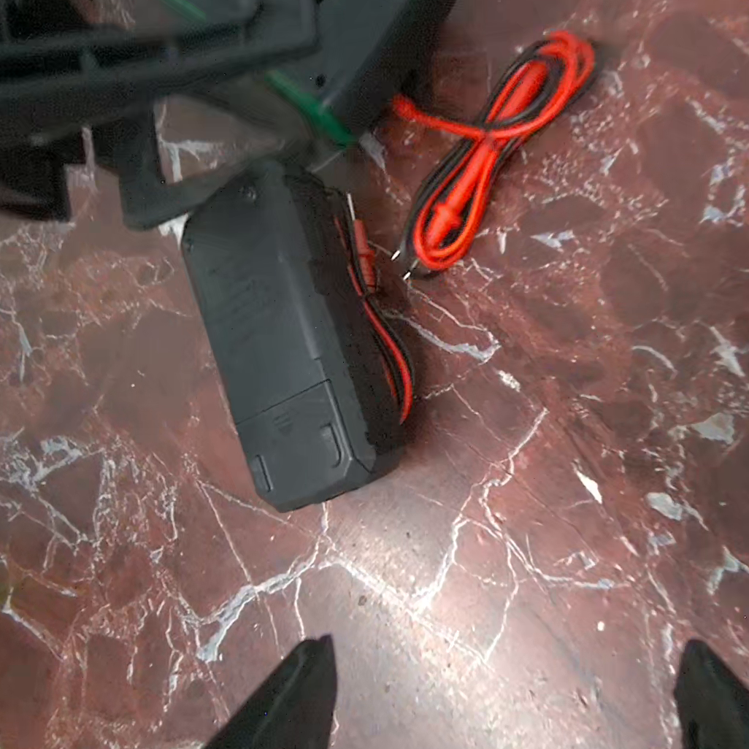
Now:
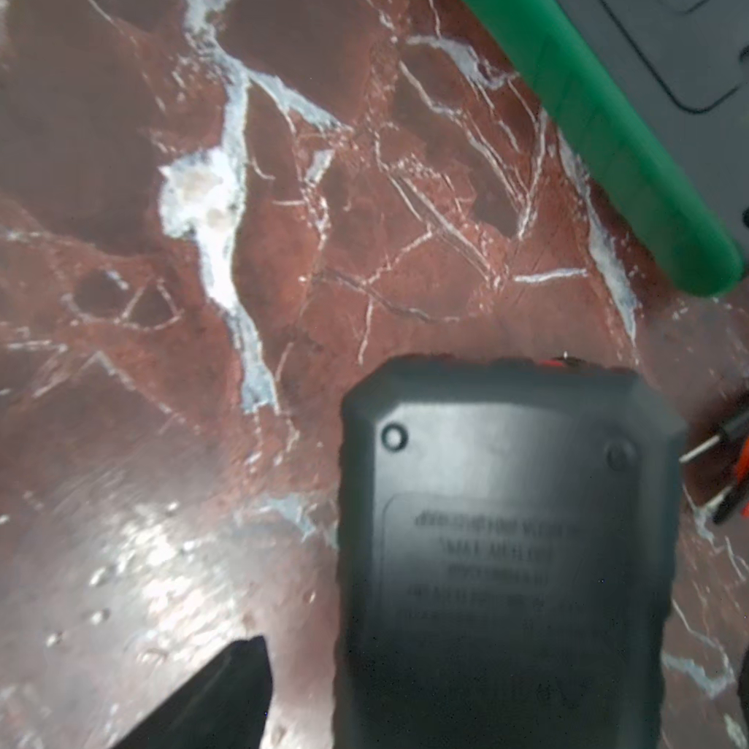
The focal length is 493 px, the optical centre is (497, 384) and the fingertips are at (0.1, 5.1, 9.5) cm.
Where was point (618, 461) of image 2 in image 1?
[251, 203]
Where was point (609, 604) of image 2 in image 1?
[271, 263]
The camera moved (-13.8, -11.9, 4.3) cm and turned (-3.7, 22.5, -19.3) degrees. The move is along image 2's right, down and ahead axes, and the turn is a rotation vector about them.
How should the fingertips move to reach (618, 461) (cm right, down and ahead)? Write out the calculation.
Same point in image 1: (251, 203)
Lens distortion: small
Corrected for the turn = (251, 203) rotated by (3.7, -22.5, 19.3) degrees = (42, -39)
Parallax in x = 42 − 618 = -576 px
Pixels from centre = 42 − 497 = -455 px
Depth = (focal length × move right − pixels from centre × move ahead) ÷ parallax = (493 × (-13.8) − (-455) × 4.3) ÷ (-576) = (-6803.4 − (-1956.5)) ÷ (-576) = -4846.9 ÷ (-576) = 8.4 cm
Right of the camera = (x − centre x) × depth ÷ focal length = (618 − 497) × 8.4 ÷ 493 = 2.1 cm
Down from the camera = (y − centre y) × depth ÷ focal length = (461 − 384) × 8.4 ÷ 493 = 1.3 cm
Offset = (right, down, depth) − fingertips = (2.1, 1.3, 8.4) − (0.1, 5.1, 9.5) = (2.0, -3.8, -1.1) cm
Is that point where the fingertips would close? no
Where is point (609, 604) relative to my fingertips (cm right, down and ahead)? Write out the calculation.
Same point in image 1: (271, 263)
Lens distortion: small
Corrected for the turn = (271, 263) rotated by (3.7, -22.5, 19.3) degrees = (47, 54)
Parallax in x = 47 − 609 = -562 px
Pixels from centre = 47 − 497 = -450 px
Depth = (focal length × move right − pixels from centre × move ahead) ÷ parallax = (493 × (-13.8) − (-450) × 4.3) ÷ (-562) = (-6803.4 − (-1935)) ÷ (-562) = -4868.4 ÷ (-562) = 8.7 cm
Right of the camera ≈ 2.0 cm
Down from the camera ≈ 3.6 cm
Offset = (right, down, depth) − fingertips = (2.0, 3.6, 8.7) − (0.1, 5.1, 9.5) = (1.9, -1.5, -0.8) cm
Is that point where the fingertips would close? maybe
